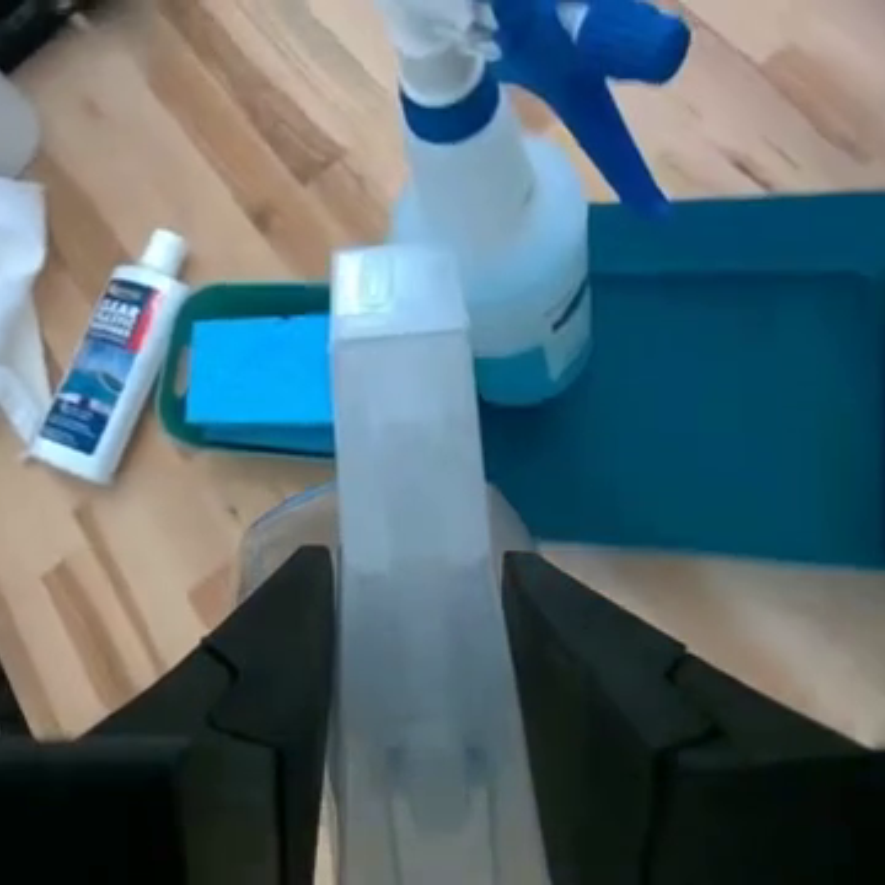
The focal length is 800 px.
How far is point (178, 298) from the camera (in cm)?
55.2
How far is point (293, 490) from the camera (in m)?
0.52
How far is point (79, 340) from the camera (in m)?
0.59
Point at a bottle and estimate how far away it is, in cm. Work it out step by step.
Position in the image: (106, 384)
Endpoints: (68, 470), (174, 232)
Size in pixels = √((174 − 68)² + (470 − 232)²) = 261 px
Physical size ≈ 18.1 cm
Depth = focal length × physical size ÷ size in pixels = 800 × 18.1 ÷ 261 = 55.5 cm
